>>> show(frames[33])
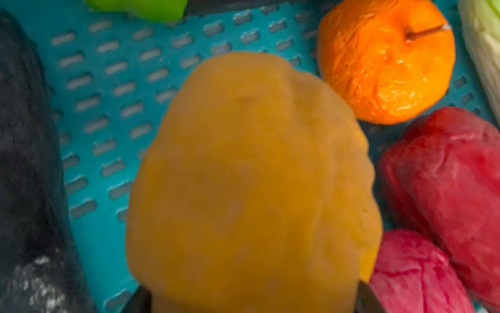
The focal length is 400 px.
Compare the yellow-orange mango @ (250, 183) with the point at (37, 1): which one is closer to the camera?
The yellow-orange mango @ (250, 183).

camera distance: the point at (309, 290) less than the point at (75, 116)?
Yes.

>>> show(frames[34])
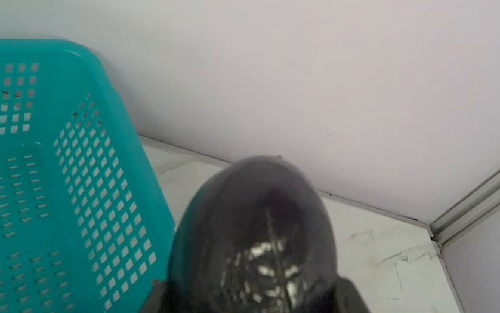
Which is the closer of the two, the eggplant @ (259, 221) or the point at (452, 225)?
The eggplant @ (259, 221).

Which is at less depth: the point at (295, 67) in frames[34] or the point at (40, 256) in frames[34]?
The point at (40, 256) in frames[34].

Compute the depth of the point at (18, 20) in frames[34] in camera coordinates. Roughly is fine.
About 40 centimeters.

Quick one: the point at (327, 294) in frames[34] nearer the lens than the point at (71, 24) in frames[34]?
Yes.

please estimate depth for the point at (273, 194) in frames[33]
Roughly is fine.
About 7 centimeters.

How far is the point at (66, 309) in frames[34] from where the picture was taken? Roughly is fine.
About 37 centimeters.

